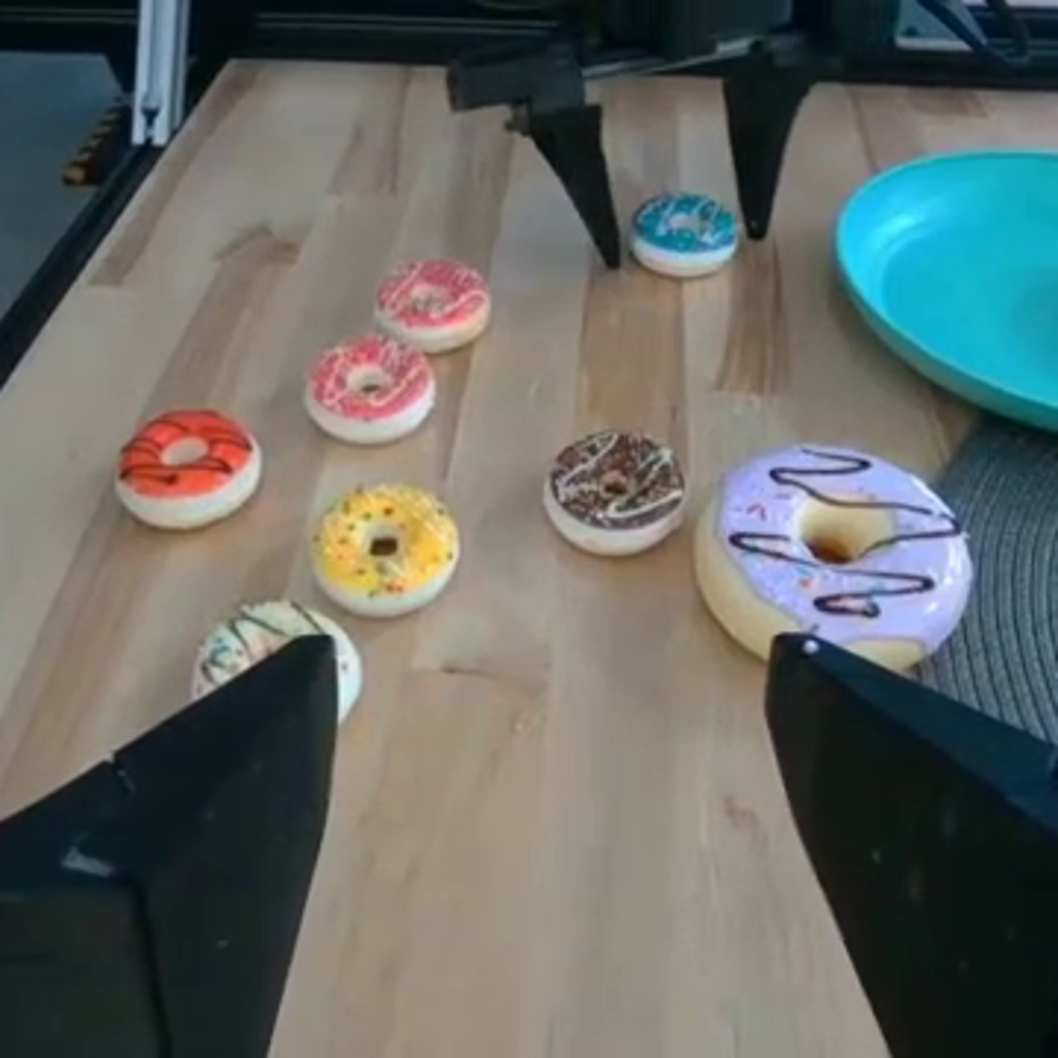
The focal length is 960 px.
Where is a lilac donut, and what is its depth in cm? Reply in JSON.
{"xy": [830, 542], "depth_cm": 30.5}
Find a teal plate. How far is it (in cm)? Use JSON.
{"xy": [974, 230], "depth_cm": 44.4}
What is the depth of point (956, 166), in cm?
44.6
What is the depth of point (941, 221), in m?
0.445
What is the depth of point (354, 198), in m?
0.479
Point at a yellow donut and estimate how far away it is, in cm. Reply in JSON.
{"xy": [386, 542], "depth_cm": 31.6}
